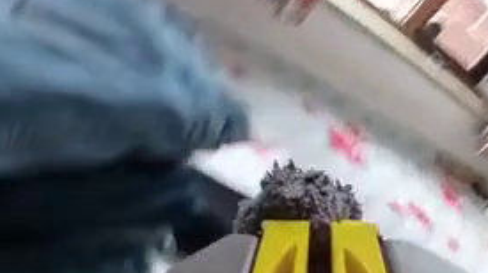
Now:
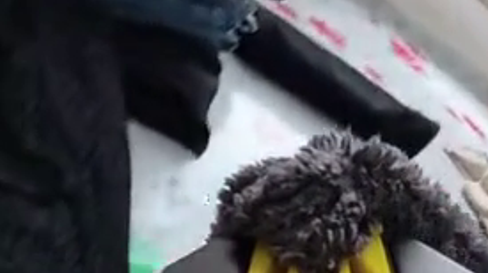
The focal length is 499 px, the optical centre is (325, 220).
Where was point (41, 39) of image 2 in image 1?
out of view
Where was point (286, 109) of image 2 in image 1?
out of view
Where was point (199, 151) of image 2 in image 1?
out of view
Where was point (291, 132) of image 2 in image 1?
out of view
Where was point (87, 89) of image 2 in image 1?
out of view
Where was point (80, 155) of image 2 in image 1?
out of view
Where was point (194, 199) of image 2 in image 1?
out of view
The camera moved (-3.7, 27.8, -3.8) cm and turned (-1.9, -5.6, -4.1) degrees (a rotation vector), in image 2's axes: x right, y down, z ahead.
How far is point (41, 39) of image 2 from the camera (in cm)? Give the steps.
In image 1: out of view, so can't triangulate
Estimated depth: about 36.0 cm
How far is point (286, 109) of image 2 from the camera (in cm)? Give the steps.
In image 1: out of view, so can't triangulate
Estimated depth: about 84.6 cm
